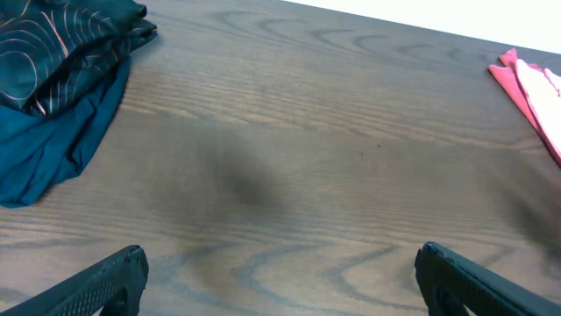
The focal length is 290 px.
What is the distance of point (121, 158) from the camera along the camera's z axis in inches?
14.45

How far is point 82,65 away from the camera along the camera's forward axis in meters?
0.331

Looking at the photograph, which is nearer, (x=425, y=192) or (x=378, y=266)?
(x=378, y=266)

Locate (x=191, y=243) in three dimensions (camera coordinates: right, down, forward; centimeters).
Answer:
(-10.7, 9.9, 33.4)

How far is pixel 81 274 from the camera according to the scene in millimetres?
70

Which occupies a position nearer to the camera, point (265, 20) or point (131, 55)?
point (131, 55)

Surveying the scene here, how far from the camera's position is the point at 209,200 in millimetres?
364

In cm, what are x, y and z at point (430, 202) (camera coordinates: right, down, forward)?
(22.7, 6.6, 43.5)

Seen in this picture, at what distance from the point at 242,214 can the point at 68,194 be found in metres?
0.205

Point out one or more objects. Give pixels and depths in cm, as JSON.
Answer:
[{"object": "jersey", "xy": [48, 53], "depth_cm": 29.2}, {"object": "navy cloth", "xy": [53, 144], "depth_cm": 32.1}]

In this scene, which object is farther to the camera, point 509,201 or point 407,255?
point 509,201

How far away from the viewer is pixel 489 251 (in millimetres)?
413

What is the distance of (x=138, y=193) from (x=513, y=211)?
56.5cm

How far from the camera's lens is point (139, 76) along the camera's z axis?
1.439ft

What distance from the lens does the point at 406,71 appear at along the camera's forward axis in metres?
0.586

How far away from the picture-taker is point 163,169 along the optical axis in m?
0.372

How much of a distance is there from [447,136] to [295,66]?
12.00 inches

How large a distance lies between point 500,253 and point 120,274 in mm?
509
